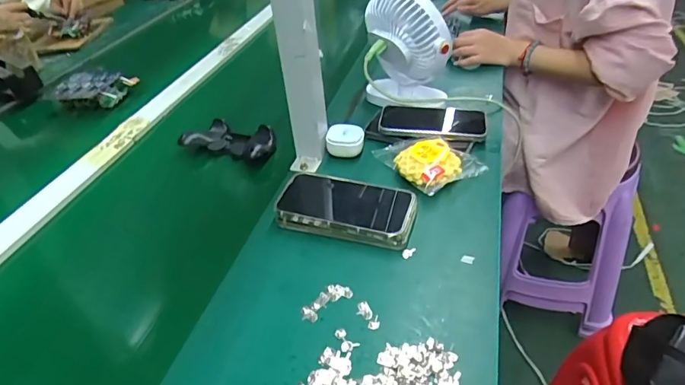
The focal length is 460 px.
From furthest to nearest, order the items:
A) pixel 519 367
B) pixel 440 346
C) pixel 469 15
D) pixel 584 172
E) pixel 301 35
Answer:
pixel 519 367 → pixel 469 15 → pixel 584 172 → pixel 301 35 → pixel 440 346

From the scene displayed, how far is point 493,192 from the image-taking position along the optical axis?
61.2 centimetres

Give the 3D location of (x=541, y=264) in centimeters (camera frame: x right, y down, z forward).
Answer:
(64.2, 23.2, 147.4)

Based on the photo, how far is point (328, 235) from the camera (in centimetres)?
55.0

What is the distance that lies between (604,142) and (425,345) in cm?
65.4

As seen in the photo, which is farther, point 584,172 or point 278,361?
point 584,172

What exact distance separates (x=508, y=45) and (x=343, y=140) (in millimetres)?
430

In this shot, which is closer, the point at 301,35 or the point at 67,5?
the point at 301,35

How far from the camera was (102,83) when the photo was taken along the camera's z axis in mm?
936

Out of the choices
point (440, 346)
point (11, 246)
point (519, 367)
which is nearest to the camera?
point (440, 346)

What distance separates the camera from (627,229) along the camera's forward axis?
1.093 metres

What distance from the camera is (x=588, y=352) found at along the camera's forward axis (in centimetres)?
82.7

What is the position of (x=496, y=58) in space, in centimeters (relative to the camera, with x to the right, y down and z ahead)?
(29.9, -25.9, 88.8)

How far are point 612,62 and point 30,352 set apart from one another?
1.098 m

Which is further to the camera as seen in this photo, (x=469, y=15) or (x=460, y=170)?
(x=469, y=15)

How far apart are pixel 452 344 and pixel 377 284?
0.333 feet

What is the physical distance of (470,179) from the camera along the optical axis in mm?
603

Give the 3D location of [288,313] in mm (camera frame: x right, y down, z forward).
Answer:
(-56, 125, 472)

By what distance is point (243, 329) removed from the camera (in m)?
0.458

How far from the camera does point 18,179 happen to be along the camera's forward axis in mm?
1039

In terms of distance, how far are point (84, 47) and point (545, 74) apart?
113.3cm

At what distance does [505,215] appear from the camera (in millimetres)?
1118

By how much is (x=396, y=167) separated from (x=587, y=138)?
0.459 metres
